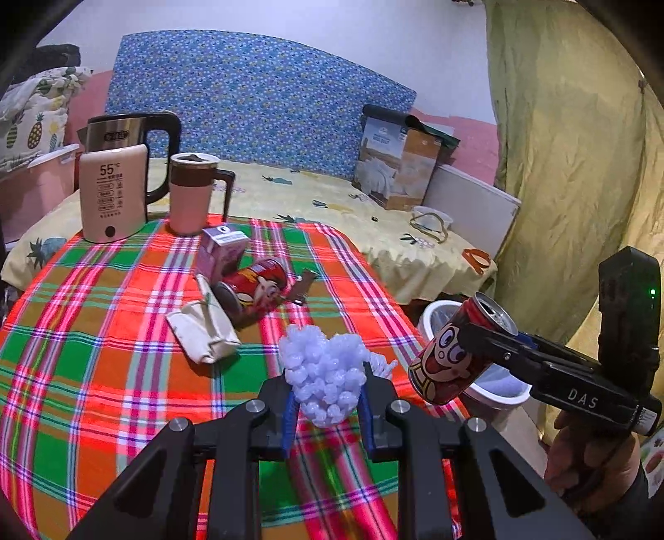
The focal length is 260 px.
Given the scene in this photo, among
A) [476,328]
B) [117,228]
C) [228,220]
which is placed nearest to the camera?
[476,328]

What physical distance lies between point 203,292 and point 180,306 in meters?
0.065

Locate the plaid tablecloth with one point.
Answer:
(103,353)

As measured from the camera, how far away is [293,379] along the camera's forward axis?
0.084 meters

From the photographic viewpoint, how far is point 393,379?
0.266m

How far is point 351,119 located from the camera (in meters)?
1.345

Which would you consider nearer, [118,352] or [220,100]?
[118,352]

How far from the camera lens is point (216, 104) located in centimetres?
100.7

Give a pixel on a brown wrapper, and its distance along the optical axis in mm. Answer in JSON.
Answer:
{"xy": [302, 285], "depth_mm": 344}

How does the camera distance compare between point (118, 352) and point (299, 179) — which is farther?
point (299, 179)

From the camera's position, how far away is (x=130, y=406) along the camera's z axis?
0.486ft

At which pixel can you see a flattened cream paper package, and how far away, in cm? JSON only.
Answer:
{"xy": [203, 332], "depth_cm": 21.6}

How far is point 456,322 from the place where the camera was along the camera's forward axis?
0.549ft

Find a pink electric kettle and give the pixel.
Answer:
(113, 191)

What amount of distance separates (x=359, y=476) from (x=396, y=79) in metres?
1.970

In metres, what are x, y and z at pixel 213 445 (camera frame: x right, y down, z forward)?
(-0.035, 0.046, 0.061)

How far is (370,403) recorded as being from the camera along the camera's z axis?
0.081 metres

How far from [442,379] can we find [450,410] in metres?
0.113

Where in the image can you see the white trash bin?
(431, 319)

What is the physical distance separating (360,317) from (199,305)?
20.4 cm

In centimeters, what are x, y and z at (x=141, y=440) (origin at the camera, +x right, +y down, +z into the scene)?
(-14.4, 11.4, 13.0)

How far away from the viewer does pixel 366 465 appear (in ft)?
0.575

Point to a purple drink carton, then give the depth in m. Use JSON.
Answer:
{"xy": [222, 253], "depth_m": 0.270}
